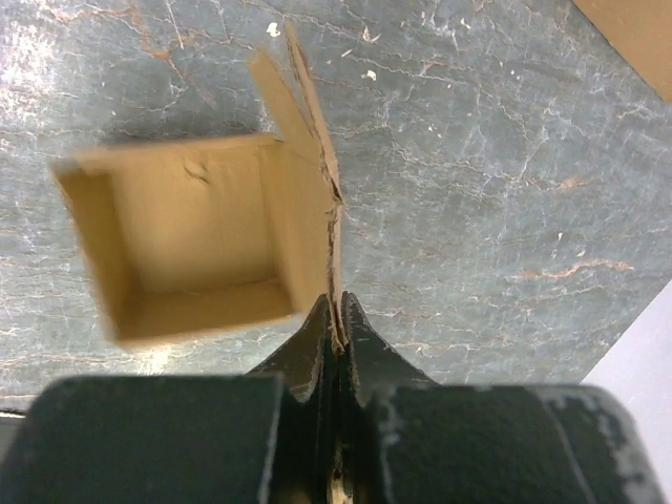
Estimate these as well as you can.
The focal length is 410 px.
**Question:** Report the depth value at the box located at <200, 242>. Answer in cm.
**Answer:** Approximately 29.4 cm

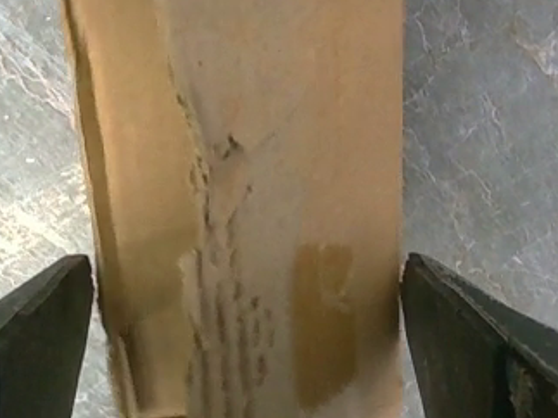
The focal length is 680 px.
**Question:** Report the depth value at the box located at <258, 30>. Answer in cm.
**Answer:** Approximately 10.2 cm

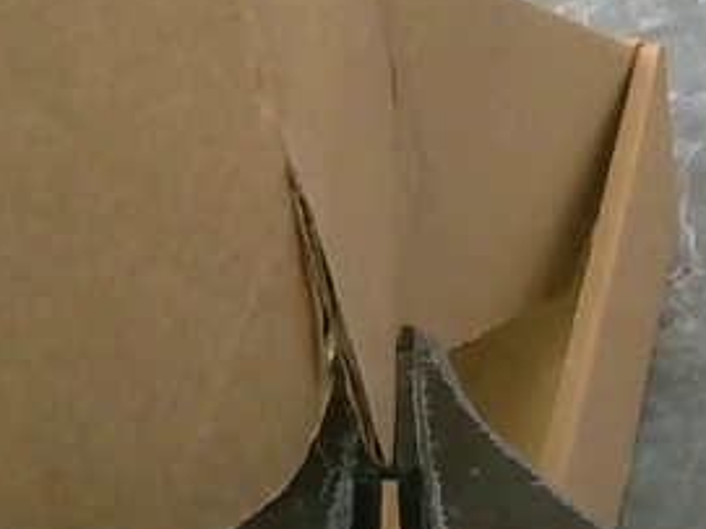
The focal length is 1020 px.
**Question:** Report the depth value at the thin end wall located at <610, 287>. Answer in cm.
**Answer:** Approximately 20.1 cm

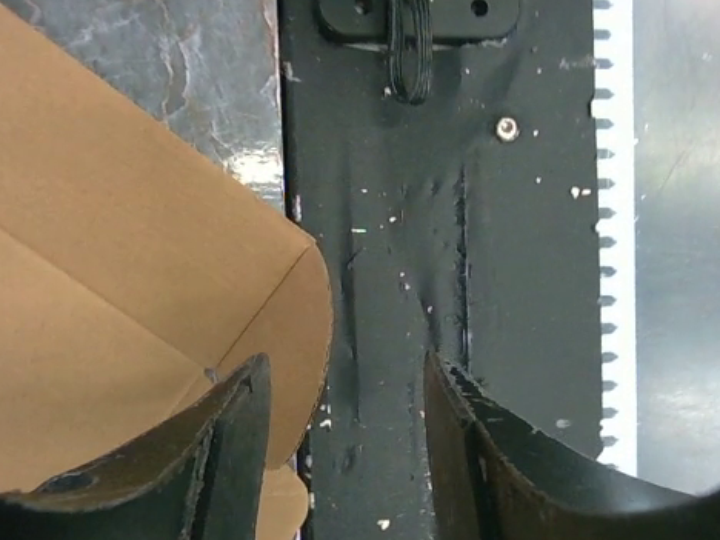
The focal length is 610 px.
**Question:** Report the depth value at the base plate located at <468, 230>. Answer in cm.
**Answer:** Approximately 21.7 cm

